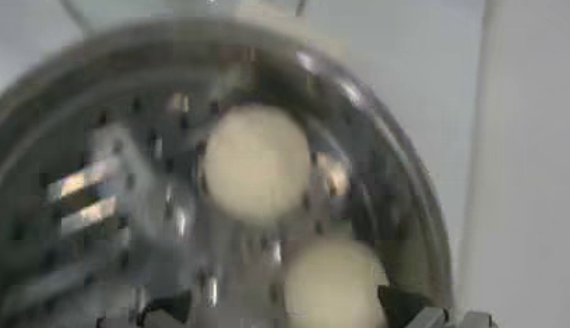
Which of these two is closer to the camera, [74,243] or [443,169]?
[74,243]

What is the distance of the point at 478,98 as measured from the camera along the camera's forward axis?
608mm

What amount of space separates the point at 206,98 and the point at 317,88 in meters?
0.08

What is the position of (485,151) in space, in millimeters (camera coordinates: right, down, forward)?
(249, -15, 583)

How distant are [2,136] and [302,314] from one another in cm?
21.2

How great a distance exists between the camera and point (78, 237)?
28.2 centimetres

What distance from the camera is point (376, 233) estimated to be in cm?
33.4

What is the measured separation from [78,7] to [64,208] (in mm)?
261

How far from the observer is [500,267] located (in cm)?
51.2

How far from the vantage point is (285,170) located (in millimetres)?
299

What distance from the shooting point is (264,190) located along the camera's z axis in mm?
297

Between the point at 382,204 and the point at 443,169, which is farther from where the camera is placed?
the point at 443,169

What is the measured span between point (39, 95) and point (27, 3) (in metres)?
0.27

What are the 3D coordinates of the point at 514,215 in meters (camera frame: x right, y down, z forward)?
(0.254, 0.058, 0.516)

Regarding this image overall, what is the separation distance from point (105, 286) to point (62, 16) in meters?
0.30

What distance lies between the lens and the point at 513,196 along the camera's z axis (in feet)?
1.73

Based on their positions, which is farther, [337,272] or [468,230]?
[468,230]

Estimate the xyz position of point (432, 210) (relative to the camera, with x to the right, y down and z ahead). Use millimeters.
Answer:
(96, 30, 305)

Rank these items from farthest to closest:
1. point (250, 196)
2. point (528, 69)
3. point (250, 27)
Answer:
point (528, 69)
point (250, 196)
point (250, 27)

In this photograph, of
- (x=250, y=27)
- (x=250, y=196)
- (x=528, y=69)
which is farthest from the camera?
(x=528, y=69)

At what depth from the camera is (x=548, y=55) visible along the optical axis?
53.8cm

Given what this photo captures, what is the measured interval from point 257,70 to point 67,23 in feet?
0.86

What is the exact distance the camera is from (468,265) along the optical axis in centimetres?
55.2
